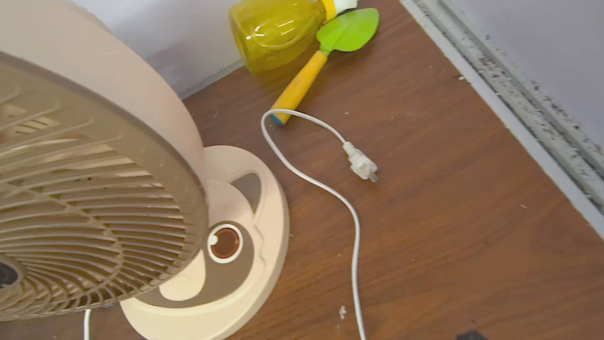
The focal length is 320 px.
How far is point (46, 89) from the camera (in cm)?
10.1
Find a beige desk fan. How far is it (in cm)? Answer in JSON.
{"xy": [28, 188], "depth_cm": 13.0}
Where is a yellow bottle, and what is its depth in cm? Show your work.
Pixel: (276, 21)
Opposite edges: (235, 41), (356, 0)
Apparent size = sqrt((356 - 235)**2 + (41 - 0)**2) = 128 px
Actual size ~ 17.6 cm
Distance = focal length * actual size / apparent size = 320 * 17.6 / 128 = 44.0 cm
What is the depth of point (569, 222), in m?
0.272
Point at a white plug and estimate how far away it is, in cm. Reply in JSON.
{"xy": [362, 164], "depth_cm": 33.4}
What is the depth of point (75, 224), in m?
0.153
